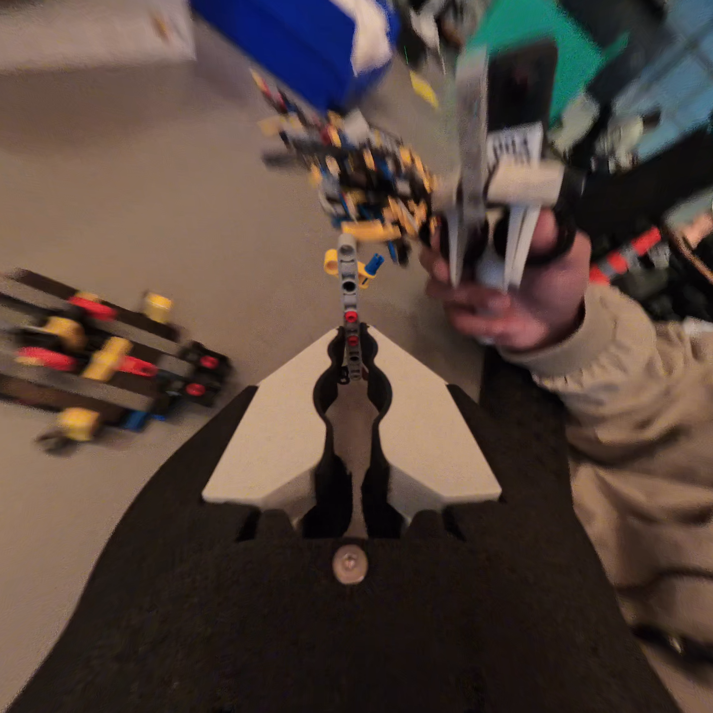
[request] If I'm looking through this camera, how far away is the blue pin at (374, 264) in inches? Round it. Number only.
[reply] 5
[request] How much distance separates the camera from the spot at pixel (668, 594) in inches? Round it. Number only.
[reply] 8
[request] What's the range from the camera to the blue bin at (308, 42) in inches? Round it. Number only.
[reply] 14
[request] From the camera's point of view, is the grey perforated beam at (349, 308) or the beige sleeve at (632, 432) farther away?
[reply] beige sleeve
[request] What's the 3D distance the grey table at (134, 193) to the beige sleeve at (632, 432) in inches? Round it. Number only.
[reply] 20
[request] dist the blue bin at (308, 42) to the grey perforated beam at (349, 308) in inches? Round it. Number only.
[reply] 16
